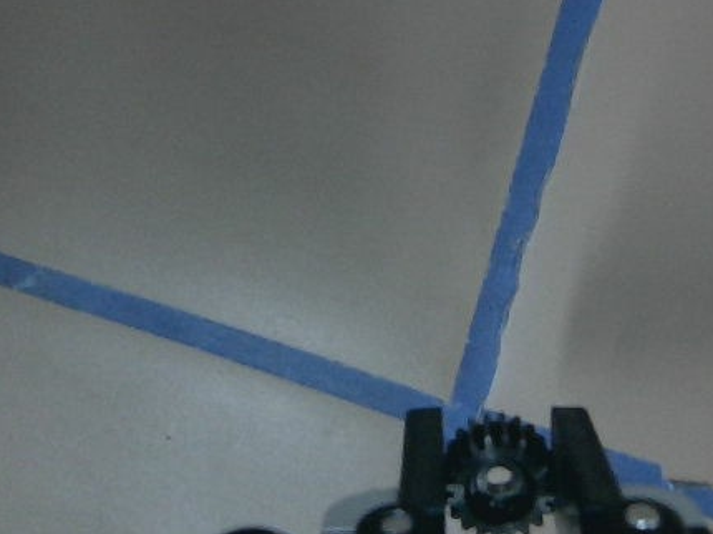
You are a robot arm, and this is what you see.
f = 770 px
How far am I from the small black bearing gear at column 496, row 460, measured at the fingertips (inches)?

0.6 in

